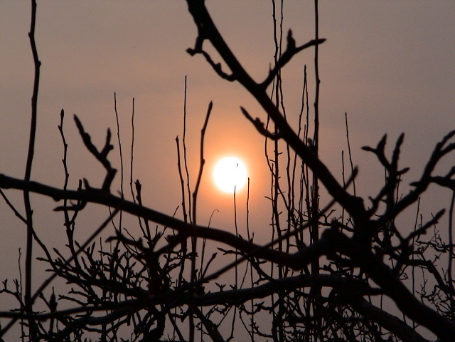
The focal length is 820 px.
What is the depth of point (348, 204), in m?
1.611
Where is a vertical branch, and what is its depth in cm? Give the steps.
Pixel: (185, 154)
Edge pixels: (185, 76), (190, 221)
Size in pixels = √((190 − 185)² + (221 − 76)²) = 145 px
Physical size ≈ 45.0 cm
Distance = focal length × physical size / size in pixels = 820 × 45.0 / 145 = 254.5 cm
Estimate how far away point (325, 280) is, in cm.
238.1
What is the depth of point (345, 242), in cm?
162.5
